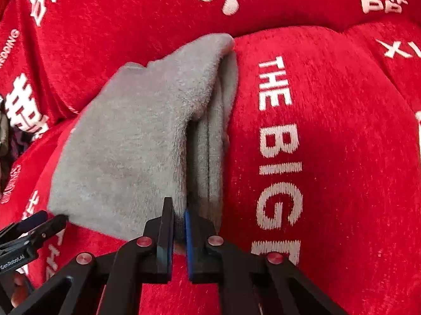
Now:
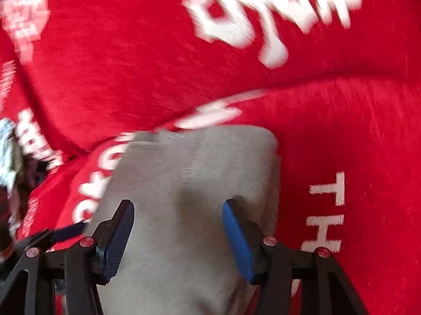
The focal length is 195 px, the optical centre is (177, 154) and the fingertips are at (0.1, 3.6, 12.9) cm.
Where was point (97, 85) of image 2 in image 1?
[103, 34]
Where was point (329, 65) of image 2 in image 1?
[267, 12]
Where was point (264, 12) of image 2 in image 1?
out of view
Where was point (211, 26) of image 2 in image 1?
out of view
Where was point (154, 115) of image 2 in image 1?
[144, 56]
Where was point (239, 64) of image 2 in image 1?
[207, 12]
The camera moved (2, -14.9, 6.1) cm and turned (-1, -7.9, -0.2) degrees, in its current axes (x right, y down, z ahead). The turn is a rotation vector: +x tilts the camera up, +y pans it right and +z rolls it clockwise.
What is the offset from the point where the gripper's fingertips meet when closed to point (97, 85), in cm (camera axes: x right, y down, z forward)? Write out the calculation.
Same point in image 1: (103, 34)
Lens distortion: too large to triangulate
Depth by eye ~ 28.1 cm
Right of the camera ~ -12.8 cm
Down from the camera ~ -11.2 cm
From the fingertips = (right, down, depth) - fingertips = (-12.8, -11.2, 28.1) - (0.1, 3.6, 12.9) = (-12.9, -14.8, 15.2) cm
Between the fingers? no
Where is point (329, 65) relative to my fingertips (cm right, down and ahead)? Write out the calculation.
Same point in image 1: (267, 12)
Lens distortion: too large to triangulate
Depth by eye ~ 15.0 cm
Right of the camera ~ 16.9 cm
Down from the camera ~ -10.0 cm
From the fingertips = (right, down, depth) - fingertips = (16.9, -10.0, 15.0) - (0.1, 3.6, 12.9) = (16.8, -13.6, 2.1) cm
Between the fingers? no
